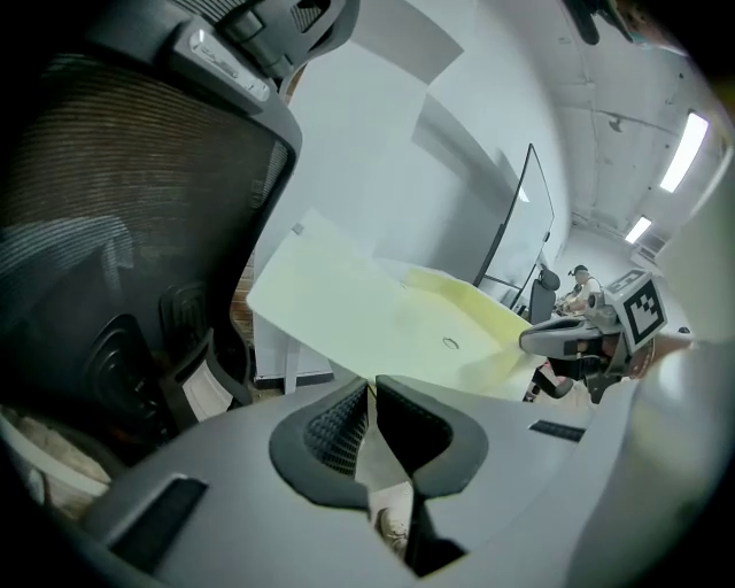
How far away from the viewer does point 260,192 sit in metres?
0.247

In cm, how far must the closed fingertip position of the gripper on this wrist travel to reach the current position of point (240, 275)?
36.4

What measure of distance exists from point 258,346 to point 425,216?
104.6 cm

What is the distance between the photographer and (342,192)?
0.502 metres

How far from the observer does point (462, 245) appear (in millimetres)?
1159

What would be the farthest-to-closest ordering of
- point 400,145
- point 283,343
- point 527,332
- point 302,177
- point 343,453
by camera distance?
point 283,343 > point 400,145 > point 302,177 > point 527,332 > point 343,453

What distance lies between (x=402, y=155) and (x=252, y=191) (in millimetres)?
527

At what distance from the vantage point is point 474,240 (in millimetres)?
1199

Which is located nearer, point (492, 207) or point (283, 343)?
point (283, 343)

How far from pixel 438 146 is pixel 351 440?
1.110 m

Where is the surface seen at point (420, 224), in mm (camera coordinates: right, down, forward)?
(293, -378, 912)

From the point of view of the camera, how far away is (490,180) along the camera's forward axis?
945mm

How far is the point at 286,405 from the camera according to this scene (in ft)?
0.215

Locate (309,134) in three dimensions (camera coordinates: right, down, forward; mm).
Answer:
(-165, -440, 372)

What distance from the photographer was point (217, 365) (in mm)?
268

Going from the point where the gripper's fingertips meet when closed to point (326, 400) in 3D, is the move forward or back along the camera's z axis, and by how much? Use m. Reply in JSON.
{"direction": "back", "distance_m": 0.036}

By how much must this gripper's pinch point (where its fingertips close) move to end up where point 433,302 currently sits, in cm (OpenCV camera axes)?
(14.4, -2.9, 28.2)

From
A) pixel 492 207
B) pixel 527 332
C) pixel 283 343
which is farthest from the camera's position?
pixel 492 207

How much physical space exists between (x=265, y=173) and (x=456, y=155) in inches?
41.16

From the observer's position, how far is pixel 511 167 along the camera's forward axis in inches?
31.82

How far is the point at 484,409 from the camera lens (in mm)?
57

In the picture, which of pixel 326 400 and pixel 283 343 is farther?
pixel 283 343

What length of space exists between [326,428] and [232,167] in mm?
268

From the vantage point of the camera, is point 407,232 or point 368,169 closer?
point 368,169

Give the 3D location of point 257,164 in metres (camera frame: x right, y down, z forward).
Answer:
(-0.155, -0.179, 0.186)

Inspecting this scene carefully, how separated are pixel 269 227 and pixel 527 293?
2849mm

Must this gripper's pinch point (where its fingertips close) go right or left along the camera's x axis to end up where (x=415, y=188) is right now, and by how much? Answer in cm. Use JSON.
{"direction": "right", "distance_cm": 22.7}
